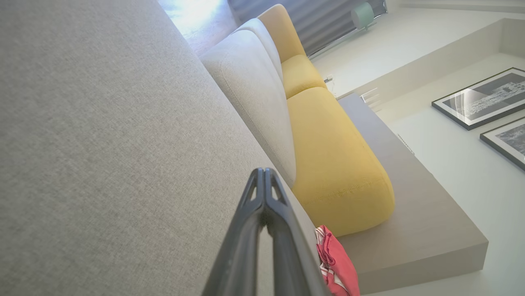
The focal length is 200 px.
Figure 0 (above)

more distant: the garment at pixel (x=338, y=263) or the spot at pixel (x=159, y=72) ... the garment at pixel (x=338, y=263)
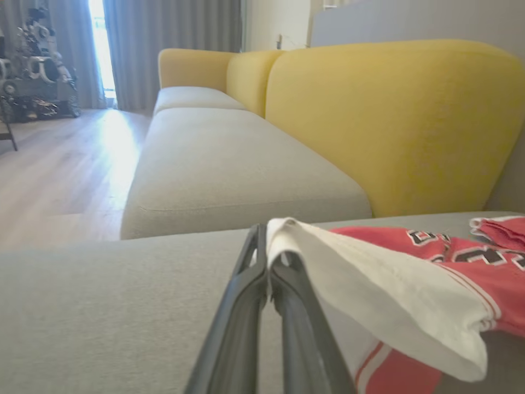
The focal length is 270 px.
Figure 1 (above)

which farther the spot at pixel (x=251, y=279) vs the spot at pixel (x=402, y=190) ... the spot at pixel (x=402, y=190)
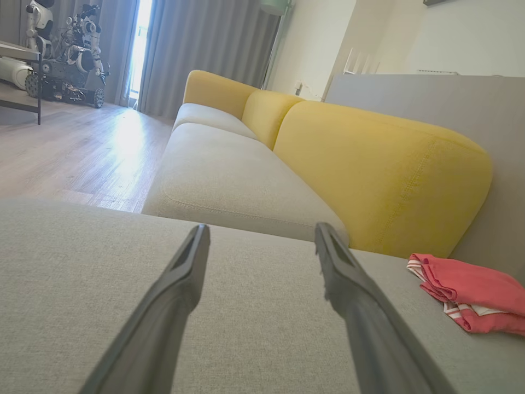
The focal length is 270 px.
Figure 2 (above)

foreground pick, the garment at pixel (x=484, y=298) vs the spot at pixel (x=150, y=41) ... the garment at pixel (x=484, y=298)
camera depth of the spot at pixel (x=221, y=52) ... 3.40 meters
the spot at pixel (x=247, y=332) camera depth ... 0.26 meters
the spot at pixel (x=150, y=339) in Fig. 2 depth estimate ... 0.06 meters
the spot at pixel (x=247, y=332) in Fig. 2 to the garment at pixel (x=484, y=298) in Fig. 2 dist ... 0.39 meters
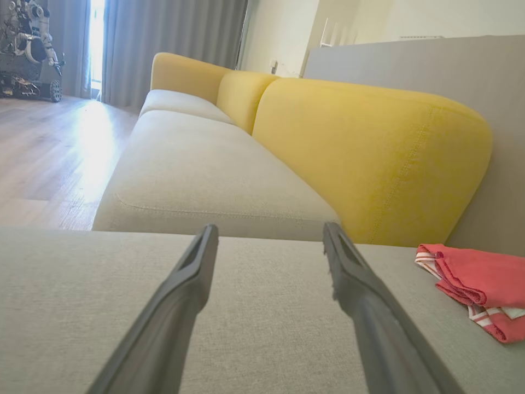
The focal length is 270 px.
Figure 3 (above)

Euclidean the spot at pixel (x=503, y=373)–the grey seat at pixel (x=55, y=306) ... 0.43 meters
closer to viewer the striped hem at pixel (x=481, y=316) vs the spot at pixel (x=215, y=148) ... the striped hem at pixel (x=481, y=316)
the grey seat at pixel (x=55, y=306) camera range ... 0.22 meters
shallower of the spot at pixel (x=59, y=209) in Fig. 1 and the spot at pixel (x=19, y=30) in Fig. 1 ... the spot at pixel (x=59, y=209) in Fig. 1
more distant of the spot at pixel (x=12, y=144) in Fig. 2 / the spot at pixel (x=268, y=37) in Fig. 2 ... the spot at pixel (x=268, y=37) in Fig. 2
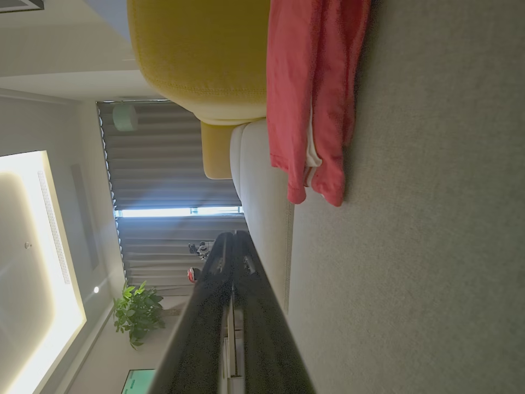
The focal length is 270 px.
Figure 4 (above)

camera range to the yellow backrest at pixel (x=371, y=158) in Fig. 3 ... 0.67 meters
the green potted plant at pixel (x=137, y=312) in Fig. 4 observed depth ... 3.20 meters
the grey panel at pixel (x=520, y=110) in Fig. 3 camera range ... 0.64 meters
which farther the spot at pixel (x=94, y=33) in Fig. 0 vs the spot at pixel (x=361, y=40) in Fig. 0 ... the spot at pixel (x=361, y=40) in Fig. 0
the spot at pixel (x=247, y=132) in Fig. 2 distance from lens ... 1.93 meters
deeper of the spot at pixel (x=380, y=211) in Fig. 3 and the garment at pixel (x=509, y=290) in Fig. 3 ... the spot at pixel (x=380, y=211) in Fig. 3
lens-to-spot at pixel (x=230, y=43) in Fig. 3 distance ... 3.35 meters
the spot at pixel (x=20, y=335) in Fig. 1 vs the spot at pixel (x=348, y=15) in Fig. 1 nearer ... the spot at pixel (x=20, y=335) in Fig. 1
